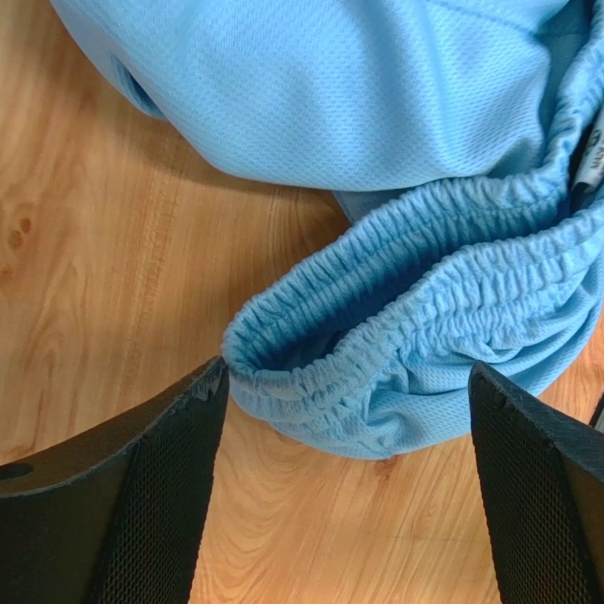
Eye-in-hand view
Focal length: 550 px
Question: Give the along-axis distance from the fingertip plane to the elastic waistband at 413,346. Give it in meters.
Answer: The gripper's remaining advance to be level with the elastic waistband at 413,346 is 0.017 meters.

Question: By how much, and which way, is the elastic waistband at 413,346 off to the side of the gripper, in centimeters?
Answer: The left/right gap between the gripper fingers and the elastic waistband at 413,346 measures 1.9 centimeters right.

